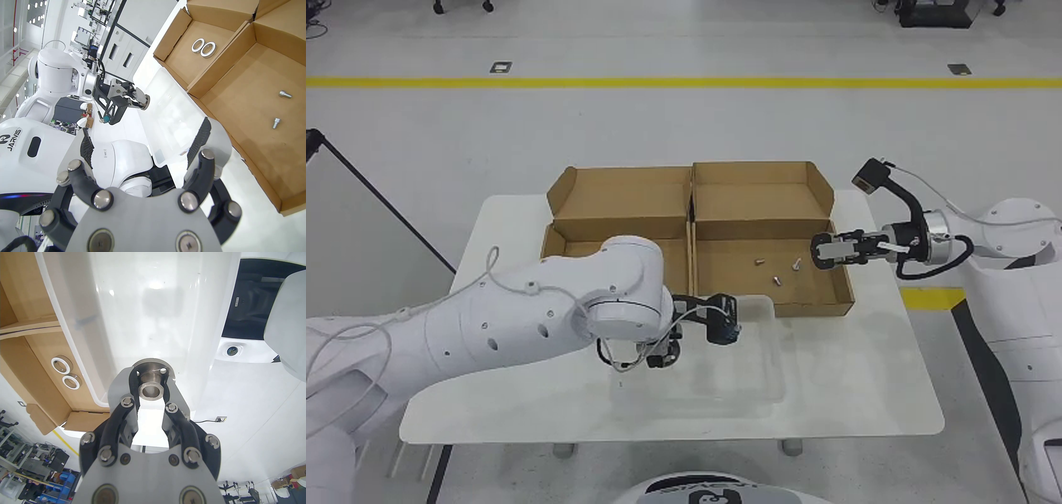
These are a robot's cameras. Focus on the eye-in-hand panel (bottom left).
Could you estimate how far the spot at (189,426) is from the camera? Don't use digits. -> seven centimetres
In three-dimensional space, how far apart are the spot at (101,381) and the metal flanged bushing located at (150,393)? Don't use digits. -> thirteen centimetres
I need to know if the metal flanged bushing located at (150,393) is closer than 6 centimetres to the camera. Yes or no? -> no
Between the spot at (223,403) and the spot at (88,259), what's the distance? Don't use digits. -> one hundred fifty-two centimetres
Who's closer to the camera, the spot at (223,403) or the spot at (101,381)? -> the spot at (101,381)
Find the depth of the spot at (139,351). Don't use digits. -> twenty-five centimetres
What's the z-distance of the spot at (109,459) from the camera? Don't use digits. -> six centimetres
